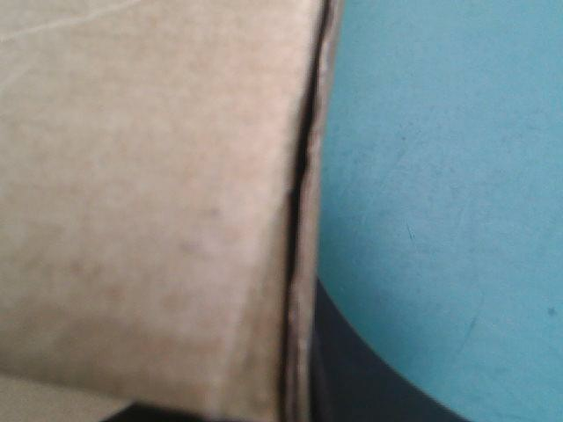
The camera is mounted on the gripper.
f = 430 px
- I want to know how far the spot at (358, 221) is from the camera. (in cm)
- 24.3 centimeters or so.
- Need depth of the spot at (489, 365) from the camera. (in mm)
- Depth: 220 millimeters.
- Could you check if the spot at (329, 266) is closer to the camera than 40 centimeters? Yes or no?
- yes
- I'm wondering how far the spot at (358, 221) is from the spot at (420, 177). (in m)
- About 0.042 meters, straight-line.
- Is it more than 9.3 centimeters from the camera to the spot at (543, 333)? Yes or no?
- yes
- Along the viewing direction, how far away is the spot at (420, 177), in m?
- It's roughly 0.243 meters from the lens.
